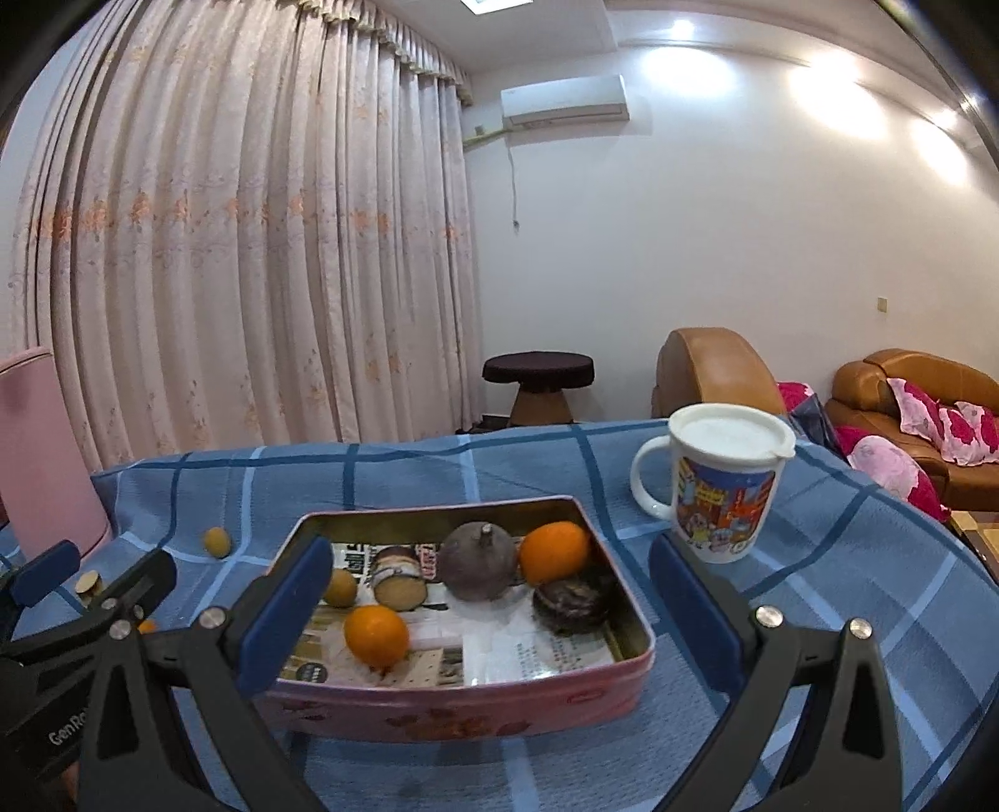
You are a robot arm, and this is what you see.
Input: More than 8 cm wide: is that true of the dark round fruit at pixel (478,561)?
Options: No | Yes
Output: No
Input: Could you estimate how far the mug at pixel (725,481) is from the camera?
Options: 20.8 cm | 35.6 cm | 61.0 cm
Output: 20.8 cm
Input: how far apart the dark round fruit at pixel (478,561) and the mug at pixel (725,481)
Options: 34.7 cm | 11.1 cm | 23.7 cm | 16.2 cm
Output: 16.2 cm
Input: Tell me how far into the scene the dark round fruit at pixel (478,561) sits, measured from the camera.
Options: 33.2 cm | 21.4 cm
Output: 21.4 cm
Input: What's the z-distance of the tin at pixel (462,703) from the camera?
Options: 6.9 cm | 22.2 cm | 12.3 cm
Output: 12.3 cm
